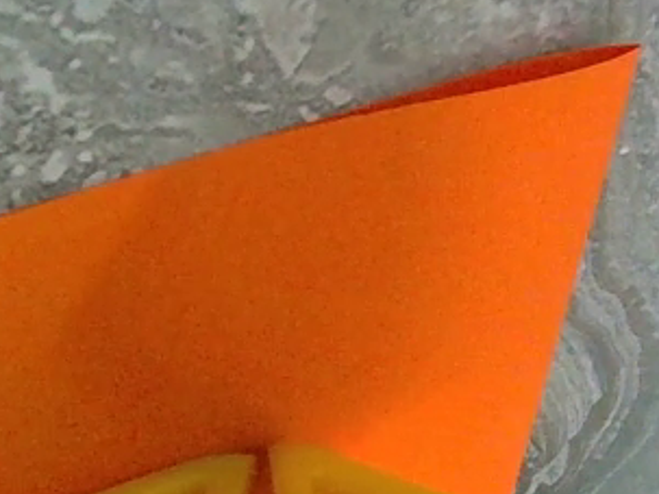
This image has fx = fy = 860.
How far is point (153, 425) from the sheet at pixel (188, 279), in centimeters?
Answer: 1.6 cm.
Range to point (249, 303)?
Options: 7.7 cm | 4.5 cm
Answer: 7.7 cm
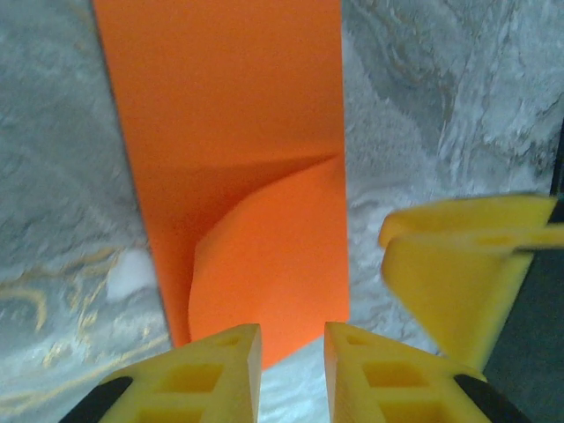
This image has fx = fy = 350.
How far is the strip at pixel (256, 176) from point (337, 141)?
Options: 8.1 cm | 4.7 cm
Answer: 4.7 cm
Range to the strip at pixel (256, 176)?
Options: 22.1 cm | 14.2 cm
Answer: 14.2 cm
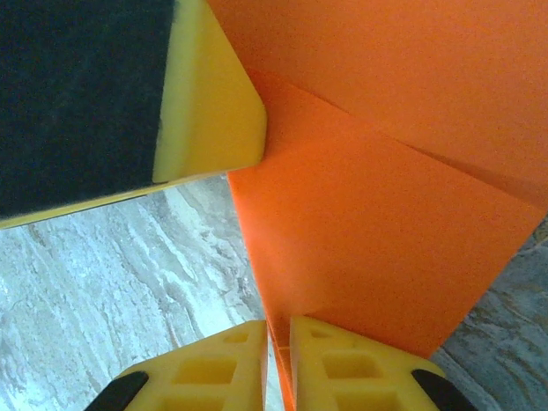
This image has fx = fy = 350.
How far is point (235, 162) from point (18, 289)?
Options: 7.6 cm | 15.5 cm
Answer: 15.5 cm
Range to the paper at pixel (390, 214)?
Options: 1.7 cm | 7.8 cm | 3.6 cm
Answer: 7.8 cm
